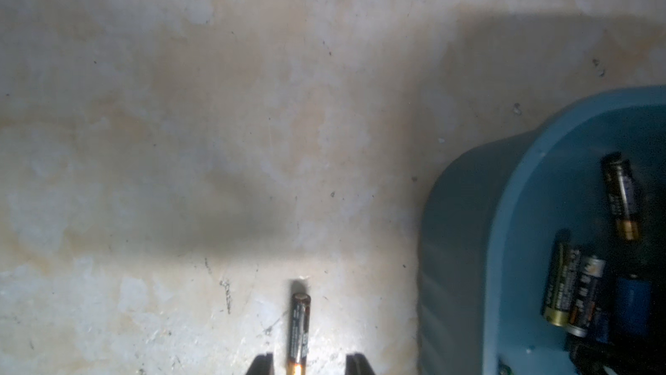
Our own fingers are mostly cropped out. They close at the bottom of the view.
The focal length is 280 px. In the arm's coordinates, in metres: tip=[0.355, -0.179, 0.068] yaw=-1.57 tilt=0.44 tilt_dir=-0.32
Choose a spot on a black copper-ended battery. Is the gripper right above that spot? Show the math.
Black copper-ended battery: pixel (300, 300)
Spot straight below the gripper: (304, 312)
Error right in the image ~ -0.002 m
Error up in the image ~ 0.006 m
Image right, in the arm's axes = (cos(yaw), sin(yaw)) = (cos(-1.57), sin(-1.57)) = (0.001, -1.000)
Image up, in the arm's axes = (-sin(yaw), cos(yaw)) = (1.000, 0.001)
Move = error right * image right + error up * image up = -0.002 * (0.001, -1.000) + 0.006 * (1.000, 0.001) = (0.006, 0.002) m
Goal = tip + move = (0.355, -0.179) + (0.006, 0.002) = (0.361, -0.177) m
Length of the move = sqrt(0.006**2 + 0.002**2) = 0.006 m
Lined up (within 0.02 m)? 0.006 < 0.02, so yes
